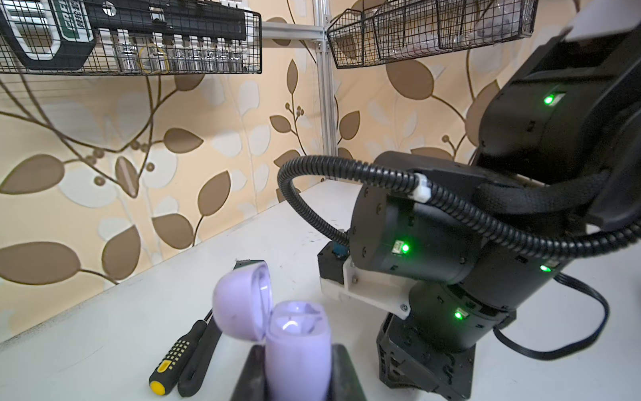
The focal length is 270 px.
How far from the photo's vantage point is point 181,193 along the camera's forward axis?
0.574m

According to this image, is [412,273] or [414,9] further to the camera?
[414,9]

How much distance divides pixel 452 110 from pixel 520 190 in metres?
0.607

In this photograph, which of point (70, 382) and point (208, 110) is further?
point (208, 110)

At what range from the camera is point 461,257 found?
0.536ft

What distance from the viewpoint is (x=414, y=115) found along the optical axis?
741 mm

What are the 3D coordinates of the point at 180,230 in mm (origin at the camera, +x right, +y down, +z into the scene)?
(-320, 63, 581)

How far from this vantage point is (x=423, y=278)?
0.563 ft

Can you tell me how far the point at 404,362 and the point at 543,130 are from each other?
0.169m

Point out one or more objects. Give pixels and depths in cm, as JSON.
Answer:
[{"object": "lilac charging case", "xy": [297, 379], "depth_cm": 7.1}]

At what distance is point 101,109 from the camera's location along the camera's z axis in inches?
17.44

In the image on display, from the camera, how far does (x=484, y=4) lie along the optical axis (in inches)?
21.68

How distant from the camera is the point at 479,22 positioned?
468 millimetres

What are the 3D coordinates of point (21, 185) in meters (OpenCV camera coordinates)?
(-0.466, -0.023, 0.379)

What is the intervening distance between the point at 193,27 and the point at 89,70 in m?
0.152

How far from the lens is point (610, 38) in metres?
0.150

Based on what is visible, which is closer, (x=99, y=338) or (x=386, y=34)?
(x=99, y=338)

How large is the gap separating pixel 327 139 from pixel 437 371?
773 mm
